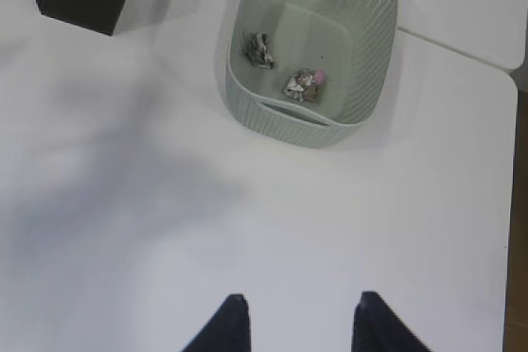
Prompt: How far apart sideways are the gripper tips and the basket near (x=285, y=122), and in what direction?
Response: left 0.8 cm

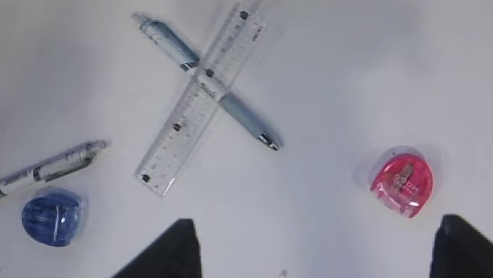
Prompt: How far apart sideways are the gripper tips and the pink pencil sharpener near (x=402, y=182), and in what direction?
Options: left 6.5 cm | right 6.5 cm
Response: right 6.5 cm

